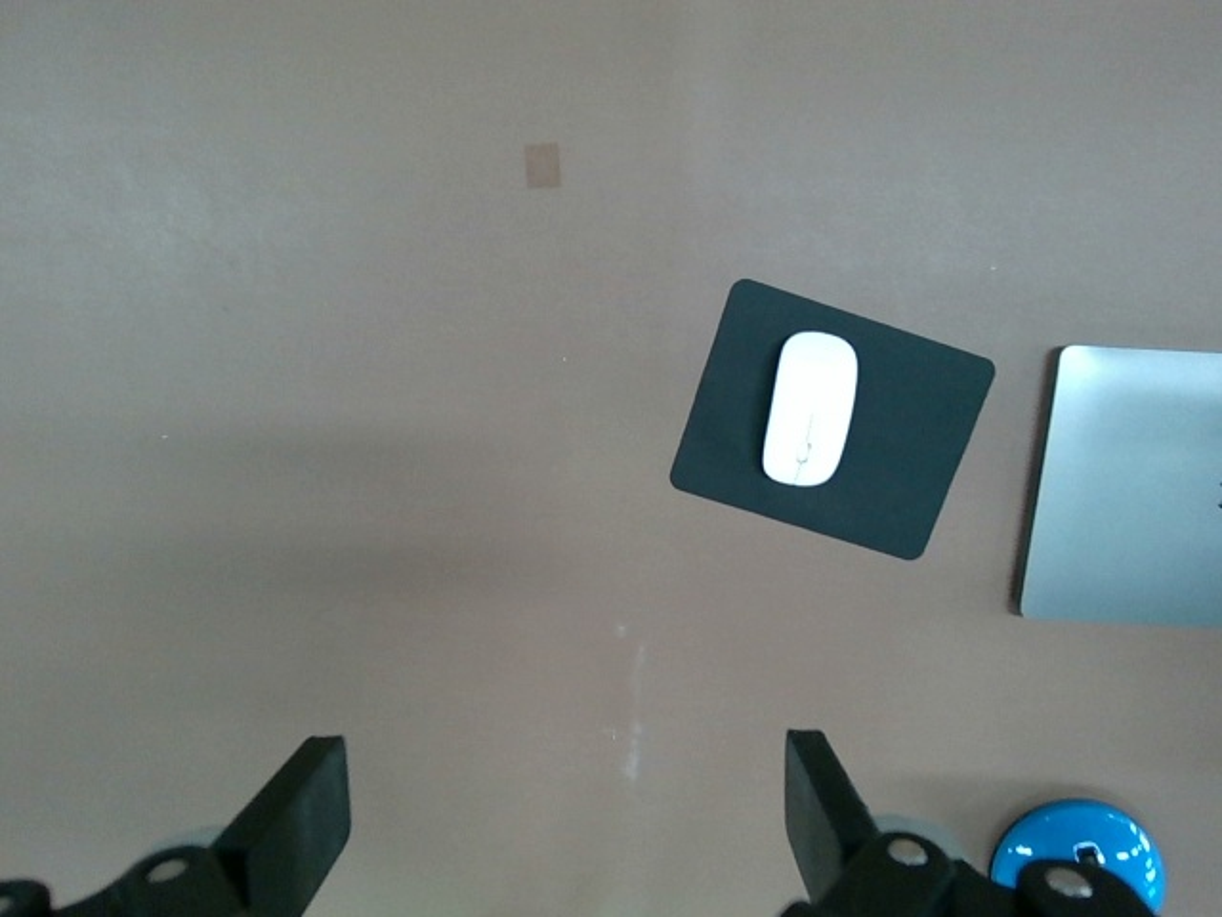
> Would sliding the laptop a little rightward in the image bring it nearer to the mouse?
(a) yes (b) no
b
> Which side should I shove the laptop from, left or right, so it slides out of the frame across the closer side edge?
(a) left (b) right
a
